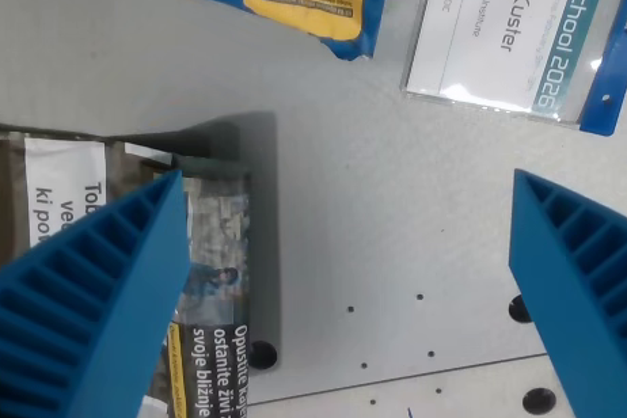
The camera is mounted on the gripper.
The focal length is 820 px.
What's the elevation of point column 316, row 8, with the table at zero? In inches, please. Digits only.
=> 1.2
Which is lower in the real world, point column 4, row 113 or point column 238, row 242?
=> point column 4, row 113
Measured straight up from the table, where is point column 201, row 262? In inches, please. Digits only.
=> 1.5
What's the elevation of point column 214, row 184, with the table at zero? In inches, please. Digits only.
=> 1.2
